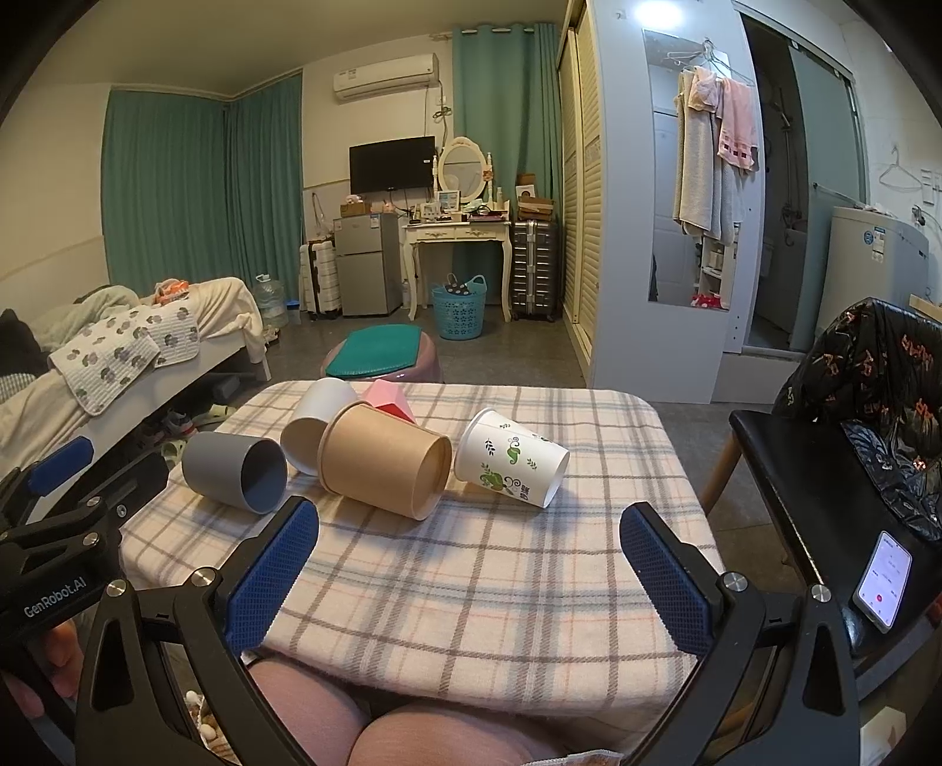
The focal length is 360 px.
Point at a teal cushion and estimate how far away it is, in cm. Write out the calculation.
Position in the image: (381, 349)
Edges: (337, 354), (418, 346)
Size in pixels = √((418 - 337)² + (354 - 346)²) = 81 px
True size ≈ 18.3 cm
Depth = focal length · true size / size in pixels = 360 · 18.3 / 81 = 81.3 cm
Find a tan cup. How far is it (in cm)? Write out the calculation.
Position in the image: (377, 458)
Edges: (369, 504), (398, 418)
Size in pixels = √((398 - 369)² + (504 - 418)²) = 91 px
True size ≈ 7.4 cm
Depth = focal length · true size / size in pixels = 360 · 7.4 / 91 = 29.3 cm
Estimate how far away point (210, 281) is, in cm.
138.5
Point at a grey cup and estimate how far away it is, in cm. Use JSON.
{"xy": [214, 461], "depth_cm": 26.4}
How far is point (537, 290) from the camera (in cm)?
242.1
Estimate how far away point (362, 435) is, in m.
0.276
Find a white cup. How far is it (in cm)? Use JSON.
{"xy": [328, 395], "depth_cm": 36.4}
